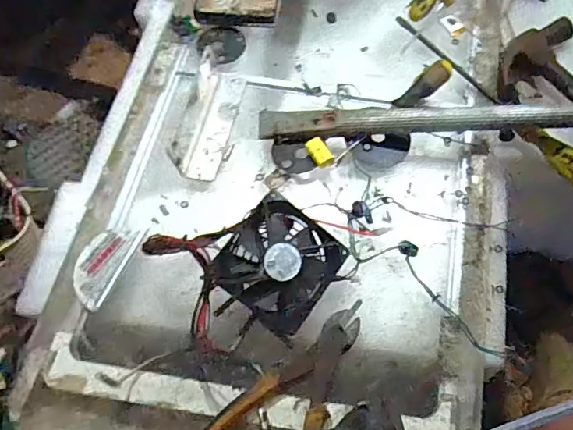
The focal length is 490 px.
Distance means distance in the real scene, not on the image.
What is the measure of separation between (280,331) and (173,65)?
0.336 meters

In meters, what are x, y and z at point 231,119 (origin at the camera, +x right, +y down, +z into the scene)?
(-0.057, -0.105, 0.550)

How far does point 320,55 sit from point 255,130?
0.421ft

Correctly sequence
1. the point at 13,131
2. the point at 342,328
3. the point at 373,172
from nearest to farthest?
1. the point at 342,328
2. the point at 373,172
3. the point at 13,131

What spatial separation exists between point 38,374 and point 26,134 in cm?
58.0

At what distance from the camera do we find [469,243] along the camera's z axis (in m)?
0.463

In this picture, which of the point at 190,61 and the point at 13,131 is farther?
the point at 13,131

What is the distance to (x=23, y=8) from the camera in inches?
41.52

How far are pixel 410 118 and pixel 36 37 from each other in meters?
0.877

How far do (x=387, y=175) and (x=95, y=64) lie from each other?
2.441 ft

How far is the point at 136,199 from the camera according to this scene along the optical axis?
1.721ft

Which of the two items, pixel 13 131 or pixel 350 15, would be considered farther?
pixel 13 131

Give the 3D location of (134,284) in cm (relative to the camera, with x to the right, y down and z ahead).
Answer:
(-14.0, 6.5, 49.2)

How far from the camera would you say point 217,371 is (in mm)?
443

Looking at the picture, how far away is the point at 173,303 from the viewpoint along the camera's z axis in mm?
481

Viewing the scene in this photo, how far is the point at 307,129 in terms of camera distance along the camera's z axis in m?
0.504

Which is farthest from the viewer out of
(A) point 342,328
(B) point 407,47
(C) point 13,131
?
(C) point 13,131

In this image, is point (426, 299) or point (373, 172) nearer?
point (426, 299)

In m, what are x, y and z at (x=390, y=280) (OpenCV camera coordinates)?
(0.100, 0.063, 0.458)

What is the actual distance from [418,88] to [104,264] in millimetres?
364

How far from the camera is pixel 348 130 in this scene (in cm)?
49.9

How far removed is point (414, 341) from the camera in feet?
1.423

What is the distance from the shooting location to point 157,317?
47.8cm
